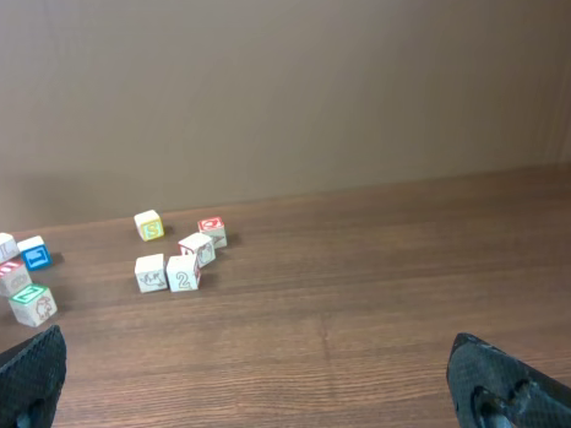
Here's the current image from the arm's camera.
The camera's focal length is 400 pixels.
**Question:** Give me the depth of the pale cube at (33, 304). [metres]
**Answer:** 0.407

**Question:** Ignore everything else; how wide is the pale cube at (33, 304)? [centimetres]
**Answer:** 4.2

